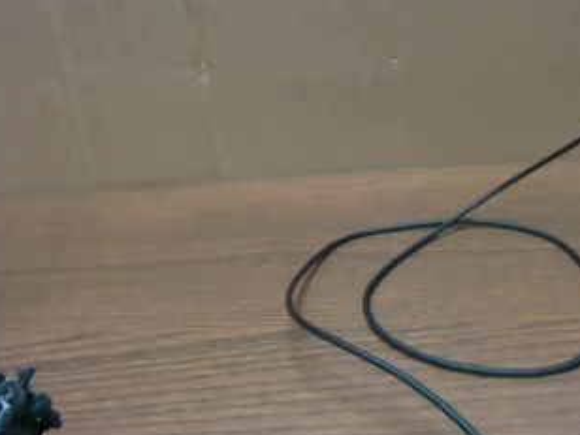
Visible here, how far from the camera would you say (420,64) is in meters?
0.561

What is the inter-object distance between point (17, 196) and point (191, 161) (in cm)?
21.0

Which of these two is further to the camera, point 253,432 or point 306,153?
point 306,153

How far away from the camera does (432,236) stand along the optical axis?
1.578 feet

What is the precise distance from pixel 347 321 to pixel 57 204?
1.266 feet

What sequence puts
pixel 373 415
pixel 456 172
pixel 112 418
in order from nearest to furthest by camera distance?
1. pixel 373 415
2. pixel 112 418
3. pixel 456 172

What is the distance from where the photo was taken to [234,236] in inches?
21.20

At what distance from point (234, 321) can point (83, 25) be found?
348mm

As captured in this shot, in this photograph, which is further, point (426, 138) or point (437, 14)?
point (426, 138)

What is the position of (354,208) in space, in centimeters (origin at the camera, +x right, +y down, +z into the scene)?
(5.9, -0.9, 54.9)

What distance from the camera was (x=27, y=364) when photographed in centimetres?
42.6

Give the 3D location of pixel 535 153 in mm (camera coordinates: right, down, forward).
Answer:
(242, -63, 582)

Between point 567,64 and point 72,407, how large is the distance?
48.9 cm

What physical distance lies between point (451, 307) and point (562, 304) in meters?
0.071

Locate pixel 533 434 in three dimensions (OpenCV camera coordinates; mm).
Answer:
(123, 109, 305)

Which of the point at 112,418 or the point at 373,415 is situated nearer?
the point at 373,415

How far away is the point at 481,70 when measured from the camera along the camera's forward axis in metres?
0.555

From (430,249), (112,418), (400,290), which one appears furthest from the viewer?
(430,249)

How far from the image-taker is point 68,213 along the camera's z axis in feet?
2.084

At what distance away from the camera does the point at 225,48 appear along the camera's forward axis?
1.918 feet

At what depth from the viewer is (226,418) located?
13.92 inches

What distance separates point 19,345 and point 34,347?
0.54 inches

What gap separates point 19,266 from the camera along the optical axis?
1.816ft
